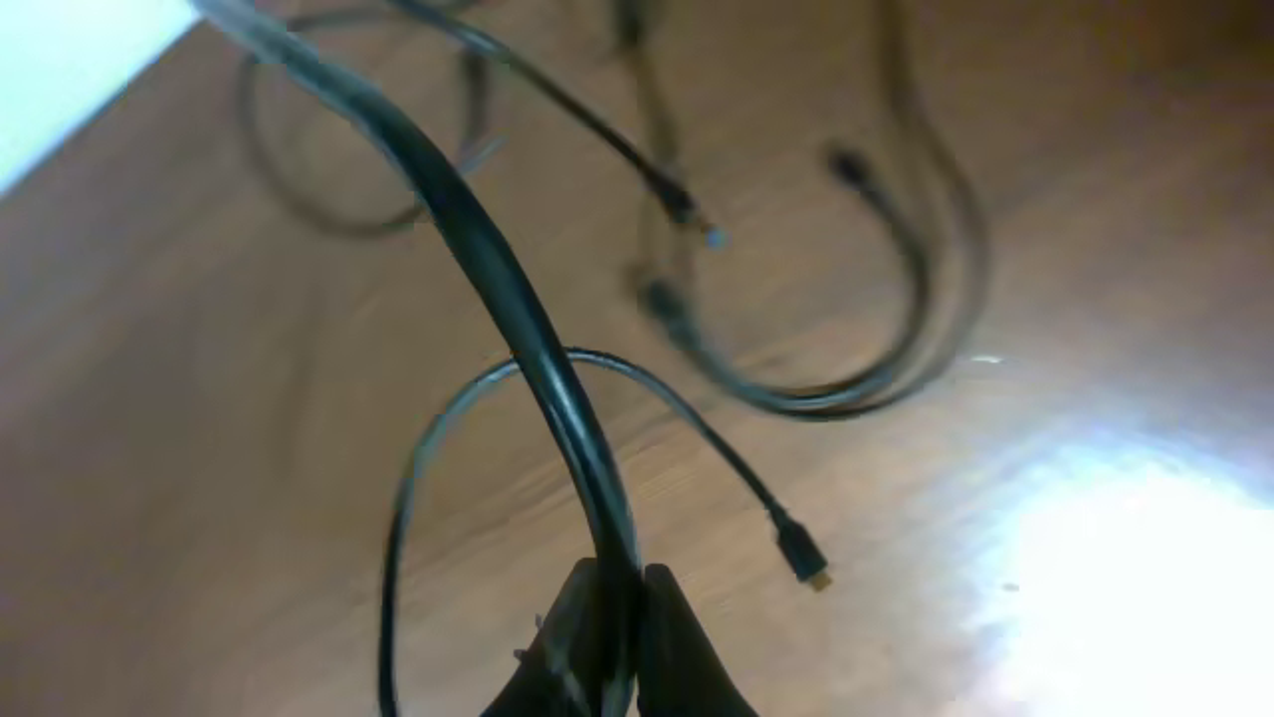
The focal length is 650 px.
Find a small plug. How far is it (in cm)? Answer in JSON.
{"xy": [799, 546], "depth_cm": 38.7}
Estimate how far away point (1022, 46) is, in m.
0.364
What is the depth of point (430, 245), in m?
0.425
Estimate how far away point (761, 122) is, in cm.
38.8
